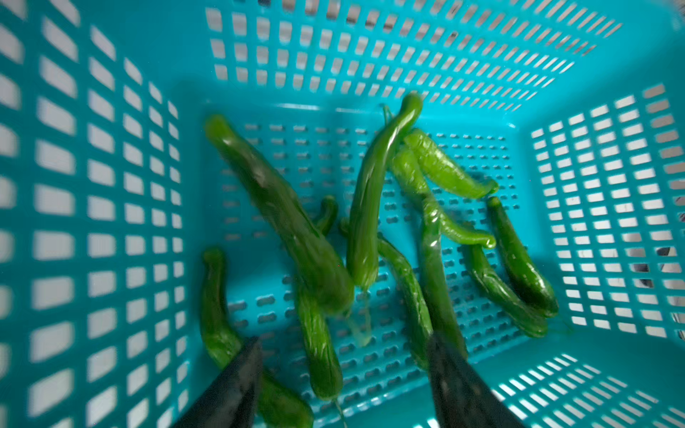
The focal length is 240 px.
Tell me the distance from the viewpoint to the pepper seen at (x=362, y=247).
A: 0.126m B: 0.086m
Answer:
A
find the forward offset of the turquoise basket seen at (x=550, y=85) from the fingertips along the gripper's pointing direction
A: 0.154m B: 0.049m C: 0.087m
Answer:
A
Would a move to the left bring the gripper in line with the pepper seen at (x=362, y=247)?
A: No B: Yes
Answer:
A
